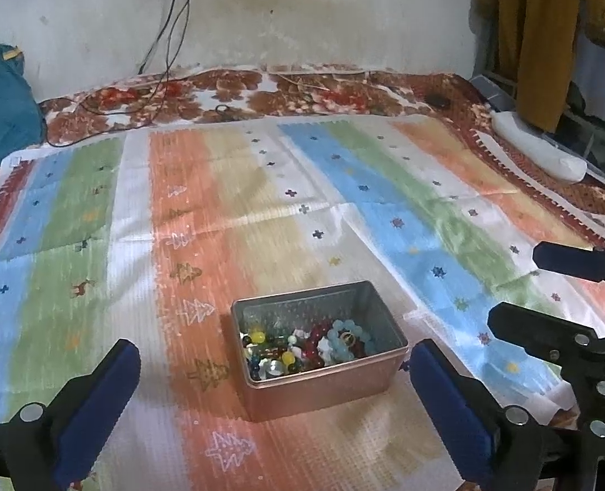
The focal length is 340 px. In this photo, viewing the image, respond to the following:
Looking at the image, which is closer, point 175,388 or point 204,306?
point 175,388

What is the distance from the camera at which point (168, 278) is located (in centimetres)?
39.2

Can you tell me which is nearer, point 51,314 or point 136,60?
point 51,314

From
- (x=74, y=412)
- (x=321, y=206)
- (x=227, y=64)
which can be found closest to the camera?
(x=74, y=412)

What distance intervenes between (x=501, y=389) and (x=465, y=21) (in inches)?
56.63

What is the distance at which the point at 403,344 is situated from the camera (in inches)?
10.99

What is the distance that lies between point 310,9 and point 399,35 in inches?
14.50

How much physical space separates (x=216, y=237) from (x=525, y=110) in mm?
1120

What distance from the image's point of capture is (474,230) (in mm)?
549

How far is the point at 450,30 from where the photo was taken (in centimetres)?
111.6

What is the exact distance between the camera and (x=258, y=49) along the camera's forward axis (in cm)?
99.7

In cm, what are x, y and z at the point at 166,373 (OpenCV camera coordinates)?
(-12.7, 12.2, 29.0)

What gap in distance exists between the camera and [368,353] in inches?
13.14

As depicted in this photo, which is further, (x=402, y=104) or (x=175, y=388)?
(x=402, y=104)

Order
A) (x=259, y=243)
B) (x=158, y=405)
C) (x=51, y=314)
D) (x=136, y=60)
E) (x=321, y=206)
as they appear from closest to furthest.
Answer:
(x=158, y=405) < (x=51, y=314) < (x=259, y=243) < (x=321, y=206) < (x=136, y=60)

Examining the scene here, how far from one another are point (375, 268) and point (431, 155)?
0.492 m

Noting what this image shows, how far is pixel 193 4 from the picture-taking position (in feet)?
2.712

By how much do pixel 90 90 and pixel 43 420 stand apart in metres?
1.140

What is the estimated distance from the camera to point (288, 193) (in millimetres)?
564

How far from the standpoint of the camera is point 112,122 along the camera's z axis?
0.759m

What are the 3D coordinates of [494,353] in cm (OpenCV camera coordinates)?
(23.3, 12.7, 34.8)

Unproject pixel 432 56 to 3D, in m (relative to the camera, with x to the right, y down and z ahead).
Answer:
(0.546, -0.768, 1.174)

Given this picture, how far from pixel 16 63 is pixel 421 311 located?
1.272 metres
